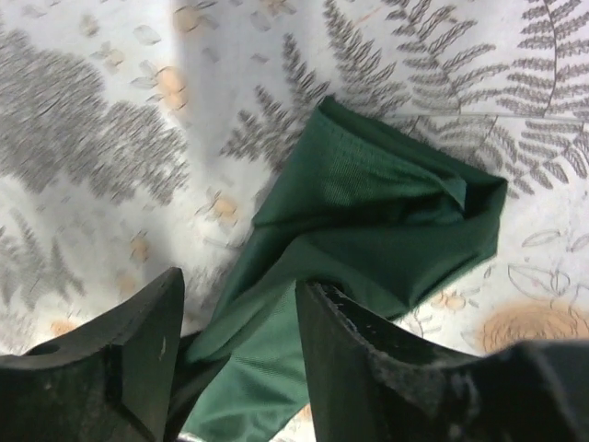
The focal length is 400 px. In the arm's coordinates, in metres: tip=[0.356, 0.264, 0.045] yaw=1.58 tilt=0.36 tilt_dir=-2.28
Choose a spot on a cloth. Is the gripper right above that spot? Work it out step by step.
Cloth: at (75, 128)
Spot straight below the gripper: (261, 222)
Error right in the picture ≈ -0.091 m
Error up in the picture ≈ 0.032 m
Picture right, in the arm's axes = (cos(yaw), sin(yaw)) = (cos(1.58), sin(1.58)) = (-0.009, 1.000)
Picture up, in the arm's axes = (-sin(yaw), cos(yaw)) = (-1.000, -0.009)
Move = error right · picture right + error up · picture up = -0.091 · (-0.009, 1.000) + 0.032 · (-1.000, -0.009) = (-0.031, -0.091) m
Goal = tip + move = (0.356, 0.264) + (-0.031, -0.091) = (0.325, 0.173) m
Length of the move = √((-0.031)² + (-0.091)²) = 0.096 m
Lined up (within 0.02 m)? 0.096 ≥ 0.02, so no
